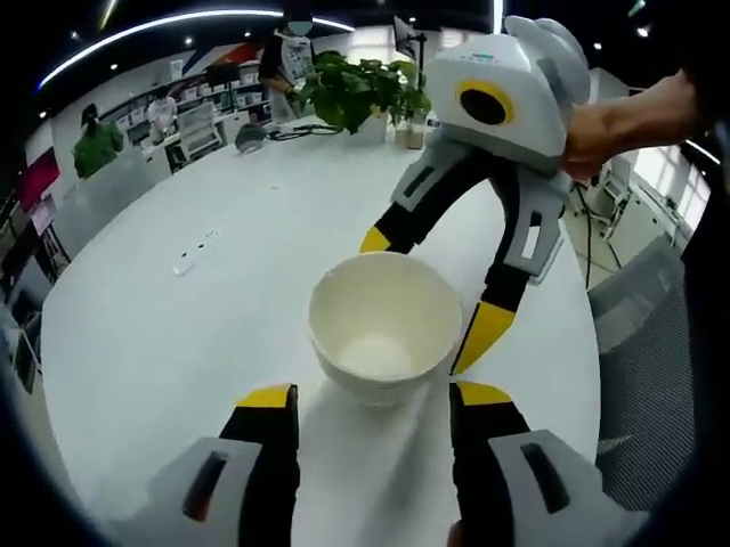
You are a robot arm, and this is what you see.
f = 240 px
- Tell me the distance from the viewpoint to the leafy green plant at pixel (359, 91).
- Around 480 millimeters
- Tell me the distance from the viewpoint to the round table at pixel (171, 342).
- Around 202 millimeters
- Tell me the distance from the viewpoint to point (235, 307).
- Around 245 millimeters
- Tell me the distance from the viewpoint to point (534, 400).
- Around 174 millimeters
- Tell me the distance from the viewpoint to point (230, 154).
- Around 679 millimeters
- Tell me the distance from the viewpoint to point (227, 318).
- Around 233 millimeters
